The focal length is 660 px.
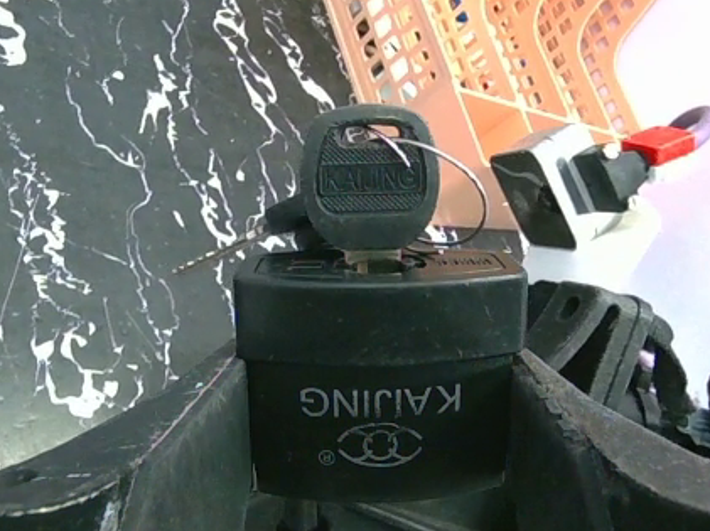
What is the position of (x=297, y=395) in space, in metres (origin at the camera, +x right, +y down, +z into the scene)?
(-0.011, 0.024, 0.125)

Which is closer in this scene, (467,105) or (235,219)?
(235,219)

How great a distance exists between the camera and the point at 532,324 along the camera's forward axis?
0.654ft

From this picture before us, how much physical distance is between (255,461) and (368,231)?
50 millimetres

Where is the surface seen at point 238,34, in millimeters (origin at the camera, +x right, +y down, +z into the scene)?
(-82, -165, 479)

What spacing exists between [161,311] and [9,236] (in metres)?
0.078

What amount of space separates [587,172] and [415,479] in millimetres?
141

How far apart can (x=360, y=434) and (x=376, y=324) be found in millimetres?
22

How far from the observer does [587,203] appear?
9.04 inches

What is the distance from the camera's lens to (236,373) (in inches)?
4.90

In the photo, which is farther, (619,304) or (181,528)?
(619,304)

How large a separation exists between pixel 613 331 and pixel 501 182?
102 millimetres

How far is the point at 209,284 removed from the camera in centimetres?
37.4

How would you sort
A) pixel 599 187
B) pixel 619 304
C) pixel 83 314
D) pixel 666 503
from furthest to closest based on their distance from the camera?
pixel 83 314
pixel 599 187
pixel 619 304
pixel 666 503

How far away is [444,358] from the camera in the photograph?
0.121 meters

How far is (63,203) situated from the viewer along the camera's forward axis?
33.9cm

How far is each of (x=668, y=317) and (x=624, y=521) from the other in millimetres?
668

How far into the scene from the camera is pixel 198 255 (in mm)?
377

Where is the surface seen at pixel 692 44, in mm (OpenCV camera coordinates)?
(342, -224, 652)

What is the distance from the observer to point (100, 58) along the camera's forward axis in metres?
0.393

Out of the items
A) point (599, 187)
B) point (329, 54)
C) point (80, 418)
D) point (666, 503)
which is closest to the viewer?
point (666, 503)

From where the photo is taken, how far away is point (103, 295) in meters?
0.331

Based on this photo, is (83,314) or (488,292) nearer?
(488,292)
